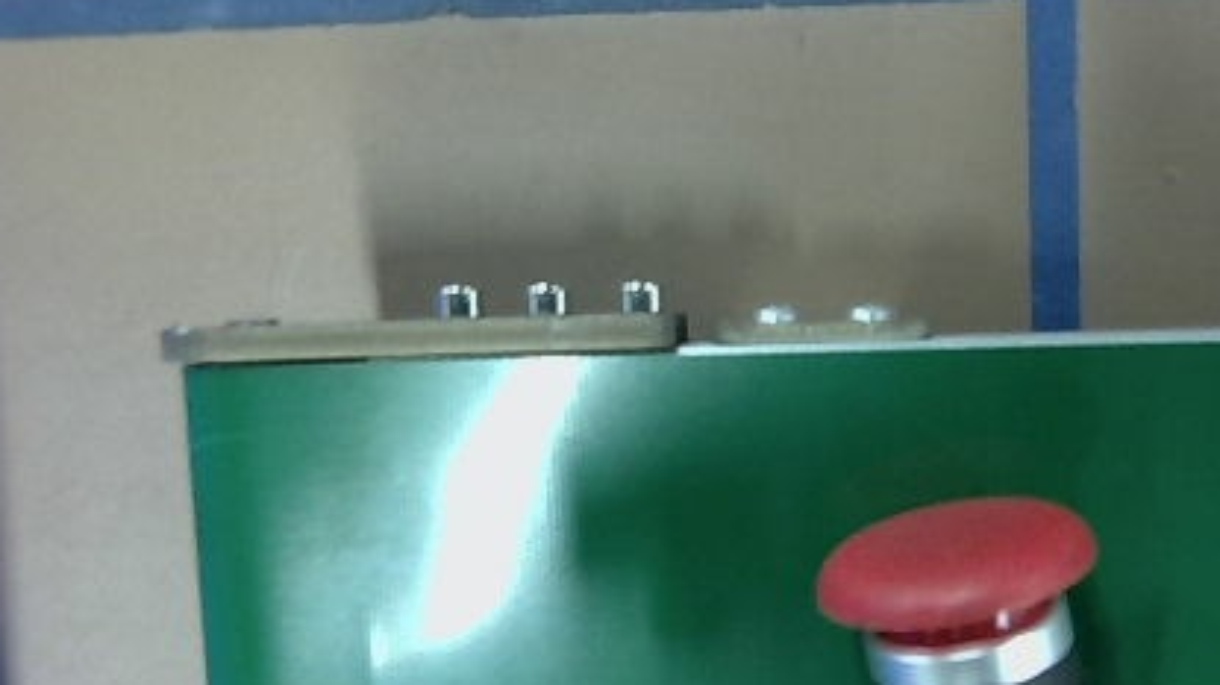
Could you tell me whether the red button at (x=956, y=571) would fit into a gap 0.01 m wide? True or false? false
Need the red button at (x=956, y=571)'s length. 0.041 m
